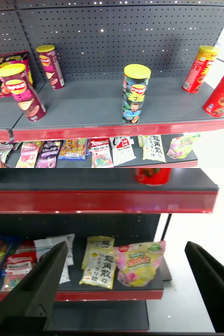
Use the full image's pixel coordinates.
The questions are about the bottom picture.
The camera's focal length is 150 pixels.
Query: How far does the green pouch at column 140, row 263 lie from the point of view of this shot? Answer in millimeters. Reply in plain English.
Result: Looking through the camera, the green pouch at column 140, row 263 is about 544 millimeters away.
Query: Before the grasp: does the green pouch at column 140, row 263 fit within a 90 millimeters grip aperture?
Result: No
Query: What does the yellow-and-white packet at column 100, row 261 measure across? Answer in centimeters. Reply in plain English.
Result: In reality, the yellow-and-white packet at column 100, row 261 is 11.7 centimeters wide.
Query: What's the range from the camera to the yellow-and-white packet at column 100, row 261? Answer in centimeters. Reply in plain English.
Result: The yellow-and-white packet at column 100, row 261 sits 66.6 centimeters from the camera.
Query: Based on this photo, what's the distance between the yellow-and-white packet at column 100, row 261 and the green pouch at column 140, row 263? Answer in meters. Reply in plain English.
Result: Taking depth into account, the yellow-and-white packet at column 100, row 261 and the green pouch at column 140, row 263 are 0.195 meters apart.
